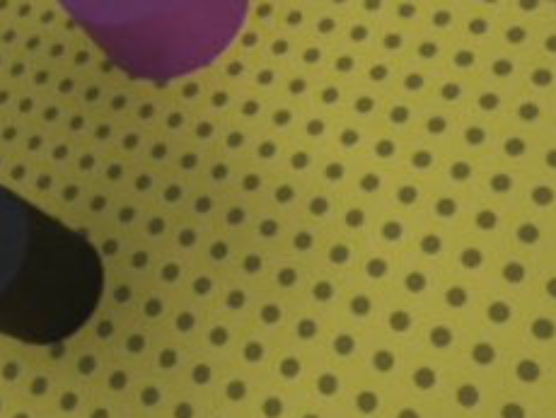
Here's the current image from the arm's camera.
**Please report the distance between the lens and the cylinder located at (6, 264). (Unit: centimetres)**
About 14.8 centimetres.

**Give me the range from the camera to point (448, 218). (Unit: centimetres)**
About 16.0 centimetres.

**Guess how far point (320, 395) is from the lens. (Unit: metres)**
About 0.154 metres.

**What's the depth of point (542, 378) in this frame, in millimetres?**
About 145 millimetres.

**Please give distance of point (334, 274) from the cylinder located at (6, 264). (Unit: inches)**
About 2.5 inches.

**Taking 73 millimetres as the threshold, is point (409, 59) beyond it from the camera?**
Yes.

